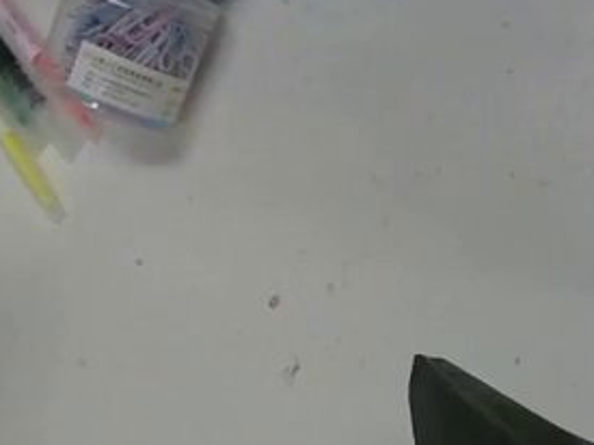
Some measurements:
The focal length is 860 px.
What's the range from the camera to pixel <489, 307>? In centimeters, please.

28.4 cm

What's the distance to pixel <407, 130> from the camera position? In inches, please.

11.9 in

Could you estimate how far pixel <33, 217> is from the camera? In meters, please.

0.396 m

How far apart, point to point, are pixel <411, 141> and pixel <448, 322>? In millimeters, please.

63 mm

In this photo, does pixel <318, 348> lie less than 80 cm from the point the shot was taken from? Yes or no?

yes

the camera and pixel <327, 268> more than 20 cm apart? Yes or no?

yes

